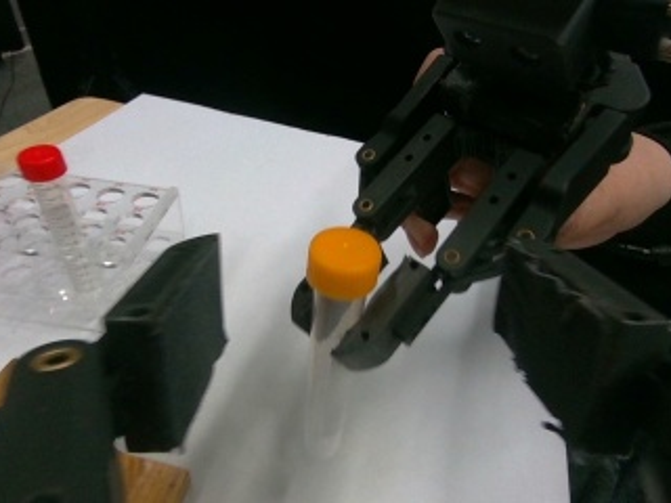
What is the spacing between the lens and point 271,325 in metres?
0.32

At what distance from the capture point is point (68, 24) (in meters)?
1.22

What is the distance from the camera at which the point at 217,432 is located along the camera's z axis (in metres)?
0.25

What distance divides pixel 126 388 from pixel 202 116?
1.716 feet

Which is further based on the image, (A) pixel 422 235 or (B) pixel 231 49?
(B) pixel 231 49

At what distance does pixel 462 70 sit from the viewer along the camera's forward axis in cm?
17.4

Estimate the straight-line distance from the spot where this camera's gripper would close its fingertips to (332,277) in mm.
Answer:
20

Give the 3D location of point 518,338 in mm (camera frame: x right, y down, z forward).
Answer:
(38, 18, 96)

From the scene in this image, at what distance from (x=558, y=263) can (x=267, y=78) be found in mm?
1028

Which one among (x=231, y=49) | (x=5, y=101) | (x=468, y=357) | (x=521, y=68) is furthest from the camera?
(x=5, y=101)

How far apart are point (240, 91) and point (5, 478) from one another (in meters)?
1.14

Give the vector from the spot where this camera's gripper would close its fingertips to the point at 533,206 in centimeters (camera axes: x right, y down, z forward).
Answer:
(5.6, -2.1, 3.2)

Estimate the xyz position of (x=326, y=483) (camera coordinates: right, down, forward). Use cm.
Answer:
(-0.5, 12.3, 24.0)

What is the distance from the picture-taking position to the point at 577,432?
0.08 metres

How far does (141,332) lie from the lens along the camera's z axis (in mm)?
64

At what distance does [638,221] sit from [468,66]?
122 mm

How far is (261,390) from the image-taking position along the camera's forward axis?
0.28 metres

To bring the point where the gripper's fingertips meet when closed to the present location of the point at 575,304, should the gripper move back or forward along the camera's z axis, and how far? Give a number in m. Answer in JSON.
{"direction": "back", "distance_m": 0.035}

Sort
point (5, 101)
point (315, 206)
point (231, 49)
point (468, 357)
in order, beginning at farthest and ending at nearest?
point (5, 101), point (231, 49), point (315, 206), point (468, 357)

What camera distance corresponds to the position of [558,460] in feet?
0.86

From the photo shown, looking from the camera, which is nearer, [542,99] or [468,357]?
[542,99]

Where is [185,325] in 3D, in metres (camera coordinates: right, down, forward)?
(-0.025, 0.012, 0.074)

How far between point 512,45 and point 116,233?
9.06 inches

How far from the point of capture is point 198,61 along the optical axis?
44.42 inches

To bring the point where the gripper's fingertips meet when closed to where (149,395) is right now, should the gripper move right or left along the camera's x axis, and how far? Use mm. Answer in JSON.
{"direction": "left", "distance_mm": 34}

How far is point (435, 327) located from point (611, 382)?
26.1 cm

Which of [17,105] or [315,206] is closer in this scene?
[315,206]
